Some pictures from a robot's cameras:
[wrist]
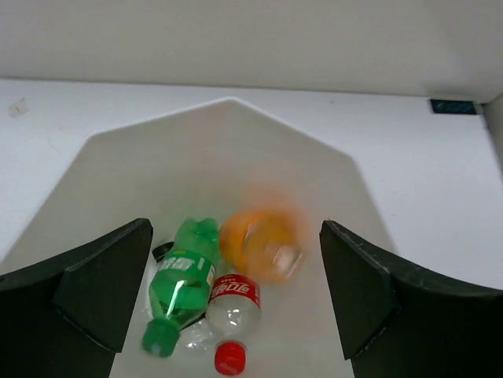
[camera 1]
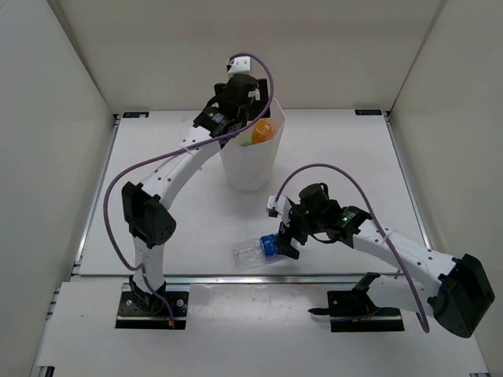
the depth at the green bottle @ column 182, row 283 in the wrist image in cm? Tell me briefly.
The depth is 29.5 cm.

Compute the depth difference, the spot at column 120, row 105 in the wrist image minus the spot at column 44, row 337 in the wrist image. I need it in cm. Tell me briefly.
Something like 40.9 cm.

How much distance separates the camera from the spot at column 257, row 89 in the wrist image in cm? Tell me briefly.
It's roughly 52.7 cm from the lens.

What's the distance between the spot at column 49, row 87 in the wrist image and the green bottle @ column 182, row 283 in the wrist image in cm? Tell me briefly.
Roughly 39.2 cm.

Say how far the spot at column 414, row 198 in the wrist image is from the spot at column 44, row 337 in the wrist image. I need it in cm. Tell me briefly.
It comes to 55.8 cm.

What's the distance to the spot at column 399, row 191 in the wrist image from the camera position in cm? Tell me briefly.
It's about 51.8 cm away.

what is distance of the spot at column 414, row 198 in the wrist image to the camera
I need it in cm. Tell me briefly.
The camera is 51.9 cm from the spot at column 414, row 198 in the wrist image.

